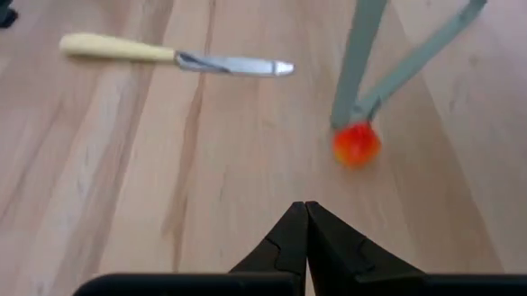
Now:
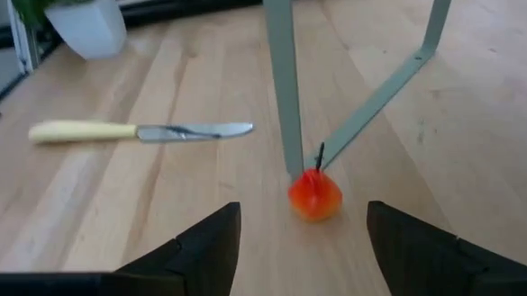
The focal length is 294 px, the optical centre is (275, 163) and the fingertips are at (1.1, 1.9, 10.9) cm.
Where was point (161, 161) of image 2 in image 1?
[203, 91]
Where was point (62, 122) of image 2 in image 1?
[96, 36]
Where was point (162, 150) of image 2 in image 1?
[203, 80]
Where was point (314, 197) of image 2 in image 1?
[358, 147]
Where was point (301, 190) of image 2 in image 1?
[347, 139]
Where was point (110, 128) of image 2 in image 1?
[148, 49]
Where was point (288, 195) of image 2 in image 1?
[332, 142]
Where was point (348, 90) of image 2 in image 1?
[389, 44]
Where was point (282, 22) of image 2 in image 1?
out of view
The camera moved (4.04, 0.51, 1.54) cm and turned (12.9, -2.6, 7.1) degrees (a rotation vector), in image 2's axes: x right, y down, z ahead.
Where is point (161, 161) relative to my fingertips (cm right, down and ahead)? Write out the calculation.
In image 1: (203, 91)
Lens distortion: small
Without the rotation = (203, 91) rotated by (-12.9, 2.6, -7.1) degrees = (215, 167)
Shift in x = 215 - 161 = 54 px
Pixels from centre = 215 - 275 = -60 px
Depth = (focal length * move right - pixels from centre * move ahead) / shift = (294 * 4.04 - (-60) * 1.54) / 54 = (1187.76 - (-92.4)) / 54 = 1280.16 / 54 = 23.7 cm
Right of the camera = (x - centre x) * depth / focal length = (161 - 275) * 23.7 / 294 = -9.2 cm
Down from the camera = (y - centre y) * depth / focal length = (161 - 163) * 23.7 / 294 = -0.2 cm
Offset = (right, down, depth) - fingertips = (-9.2, -0.2, 23.7) - (1.1, 1.9, 10.9) = (-10.3, -2.1, 12.8) cm
Between the fingers? no
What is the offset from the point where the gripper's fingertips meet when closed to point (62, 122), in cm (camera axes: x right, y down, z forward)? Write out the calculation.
In image 1: (96, 36)
Lens distortion: small
Without the rotation = (96, 36) rotated by (-12.9, 2.6, -7.1) degrees = (114, 131)
Shift in x = 114 - 62 = 52 px
Pixels from centre = 114 - 275 = -161 px
Depth = (focal length * move right - pixels from centre * move ahead) / shift = (294 * 4.04 - (-161) * 1.54) / 52 = (1187.76 - (-247.94)) / 52 = 1435.7 / 52 = 27.6 cm
Right of the camera ≈ -20.2 cm
Down from the camera ≈ -3.9 cm
Offset = (right, down, depth) - fingertips = (-20.2, -3.9, 27.6) - (1.1, 1.9, 10.9) = (-21.3, -5.8, 16.7) cm
Between the fingers? no
